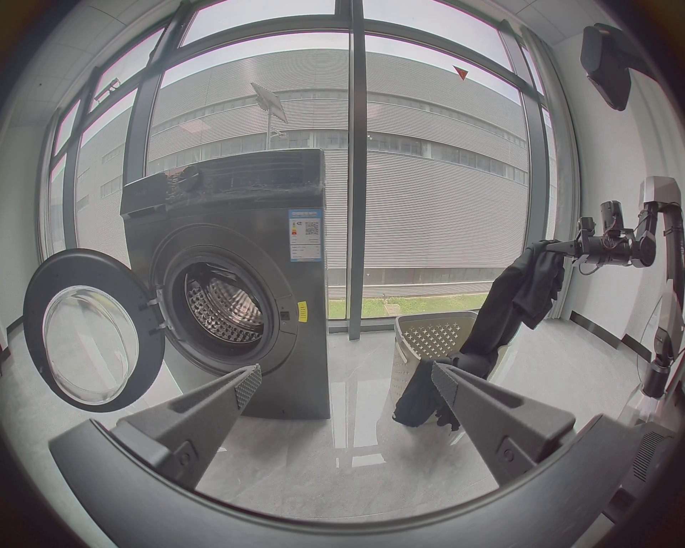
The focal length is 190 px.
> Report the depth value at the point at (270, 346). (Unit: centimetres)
about 46.1 cm
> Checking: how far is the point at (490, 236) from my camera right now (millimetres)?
about 1101 mm
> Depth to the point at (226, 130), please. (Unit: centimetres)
about 80.3 cm
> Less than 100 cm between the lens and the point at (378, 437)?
yes
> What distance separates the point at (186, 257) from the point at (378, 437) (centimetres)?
about 81.3 cm
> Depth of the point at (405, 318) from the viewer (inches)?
about 26.0 in
